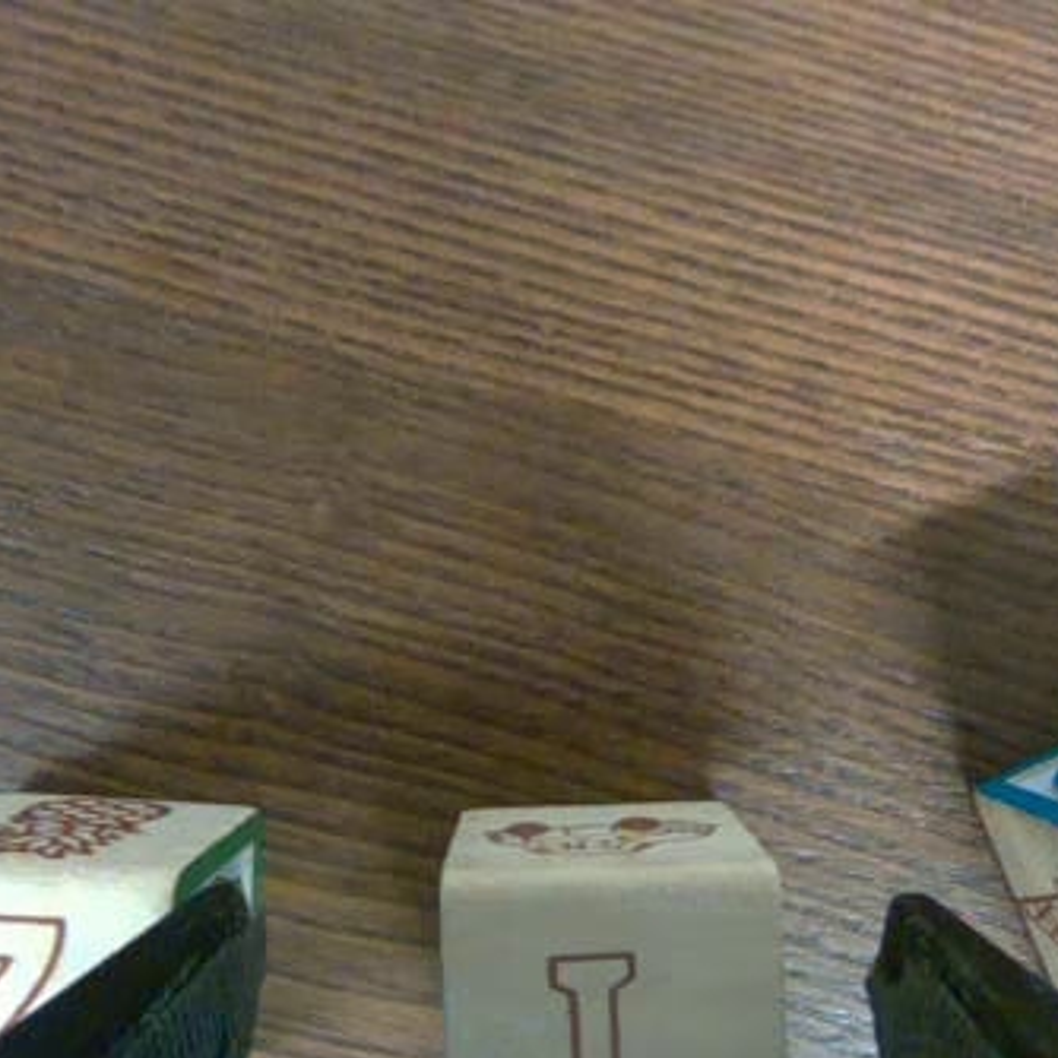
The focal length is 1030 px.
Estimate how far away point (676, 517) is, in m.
0.123
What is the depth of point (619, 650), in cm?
12.2
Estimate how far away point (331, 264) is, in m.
0.124
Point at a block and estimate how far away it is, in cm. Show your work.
Location: (616, 1031)
Endpoints: (445, 979), (784, 969)
Size in pixels = √((784 − 445)² + (979 − 969)²) = 339 px
Physical size ≈ 3.0 cm
Distance = focal length × physical size / size in pixels = 1030 × 3.0 / 339 = 9.1 cm
